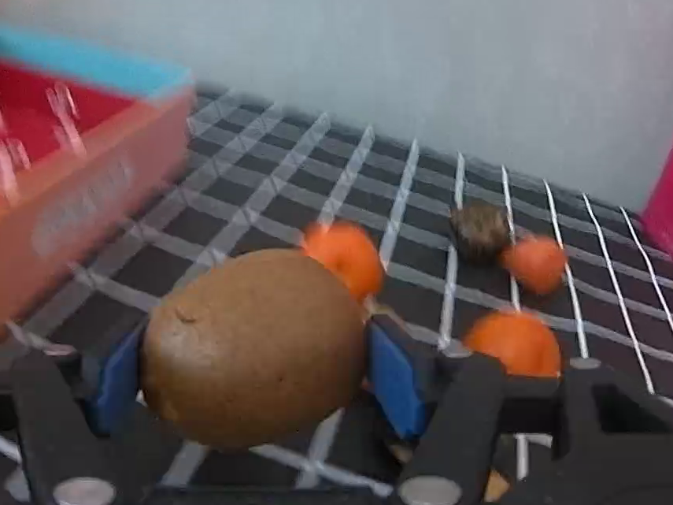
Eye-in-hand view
For a 0.1 meters opening, is the brown kiwi seen at (254, 353) narrow enough? Return a boolean.
True

Please report the distance between the lens and the brown kiwi seen at (254, 353).
Approx. 0.112 meters

What's the depth of the dark wrinkled fruit seen at (481, 232) in this frame?
Approx. 0.324 meters

